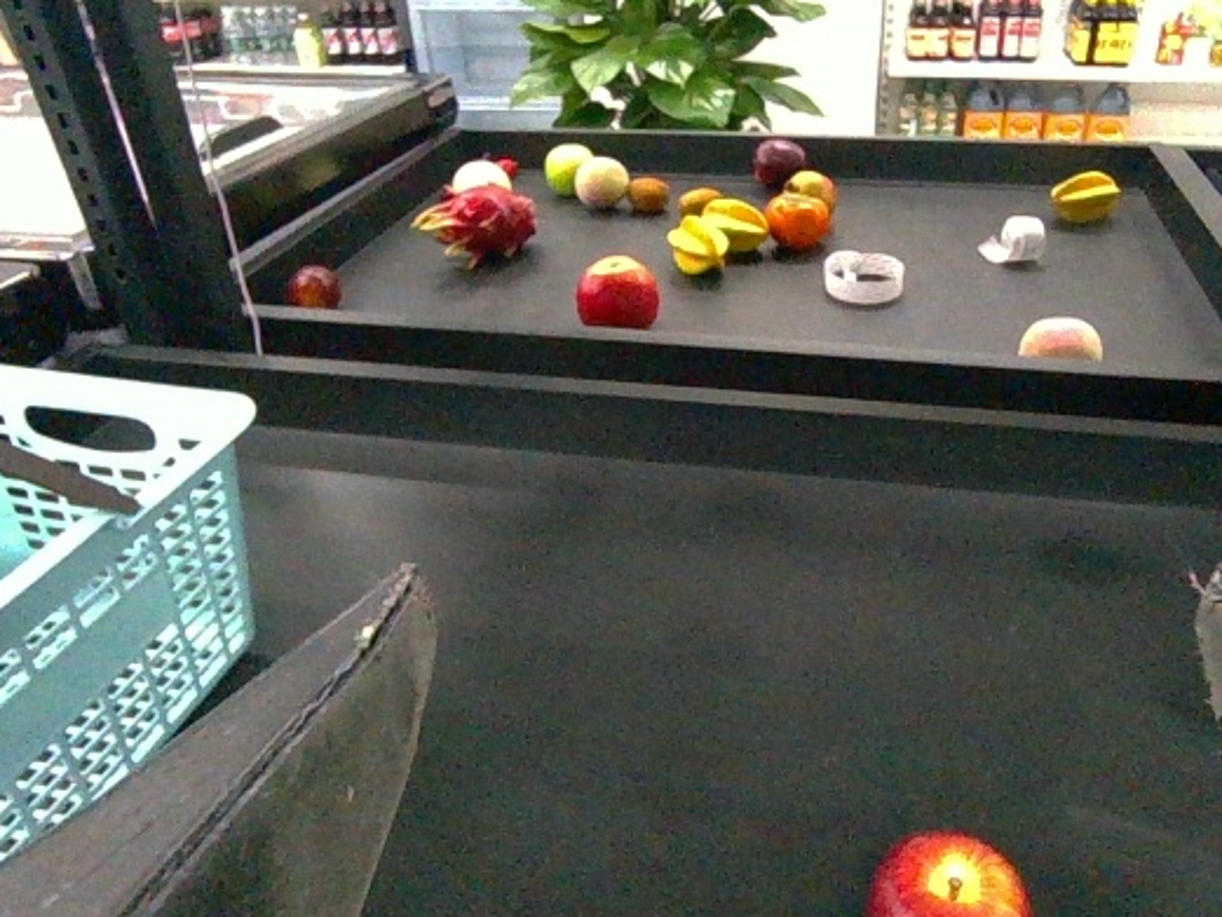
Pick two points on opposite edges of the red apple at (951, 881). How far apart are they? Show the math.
True span ~ 7.2 cm
Edge pixels: (873, 881), (1021, 881)
Span in the image = 1021 - 873 = 148 px
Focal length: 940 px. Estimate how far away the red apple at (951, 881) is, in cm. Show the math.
Distance = focal length * true span / span in the image = 940 * 7.2 / 148 = 45.7 cm
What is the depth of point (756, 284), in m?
1.193
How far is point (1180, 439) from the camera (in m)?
0.749
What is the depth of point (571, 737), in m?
0.597
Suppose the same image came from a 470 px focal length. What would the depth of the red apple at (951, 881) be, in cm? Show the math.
Distance = focal length * true span / span in the image = 470 * 7.2 / 148 = 22.9 cm
